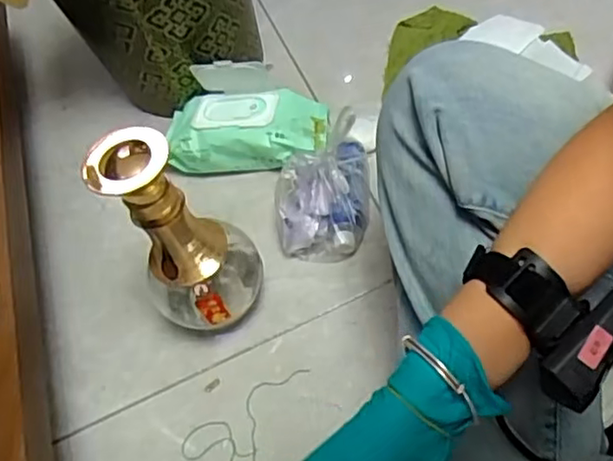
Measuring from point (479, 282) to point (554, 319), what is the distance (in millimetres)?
50

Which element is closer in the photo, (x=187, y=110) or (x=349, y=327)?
(x=349, y=327)

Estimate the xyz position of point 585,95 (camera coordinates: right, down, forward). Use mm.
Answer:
(202, -98, 421)

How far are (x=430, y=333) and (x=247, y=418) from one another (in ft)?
0.99

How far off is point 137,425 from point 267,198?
266 millimetres

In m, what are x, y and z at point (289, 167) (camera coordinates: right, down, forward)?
(-0.016, -0.067, 0.670)

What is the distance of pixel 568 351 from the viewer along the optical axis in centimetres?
34.1

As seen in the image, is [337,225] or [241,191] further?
[241,191]

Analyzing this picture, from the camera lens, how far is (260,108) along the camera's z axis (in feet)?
2.40

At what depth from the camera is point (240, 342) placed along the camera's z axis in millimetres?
644

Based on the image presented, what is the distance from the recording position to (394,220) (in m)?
0.46

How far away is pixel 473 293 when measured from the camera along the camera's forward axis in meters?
0.36

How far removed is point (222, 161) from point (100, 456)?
12.65 inches

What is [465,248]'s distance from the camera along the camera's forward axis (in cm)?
42.3

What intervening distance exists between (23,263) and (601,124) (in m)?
0.52

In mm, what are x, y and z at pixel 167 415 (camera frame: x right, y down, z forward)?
(-124, 170, 619)

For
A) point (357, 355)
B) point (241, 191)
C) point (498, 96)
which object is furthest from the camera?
point (241, 191)

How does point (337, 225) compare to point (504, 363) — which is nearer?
point (504, 363)

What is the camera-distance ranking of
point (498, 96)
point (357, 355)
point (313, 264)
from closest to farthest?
point (498, 96)
point (357, 355)
point (313, 264)

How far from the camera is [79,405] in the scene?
64.1 centimetres

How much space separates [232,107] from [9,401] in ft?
1.24

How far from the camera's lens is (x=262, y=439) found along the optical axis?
1.933 ft

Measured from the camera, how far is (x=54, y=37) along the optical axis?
96.8 centimetres
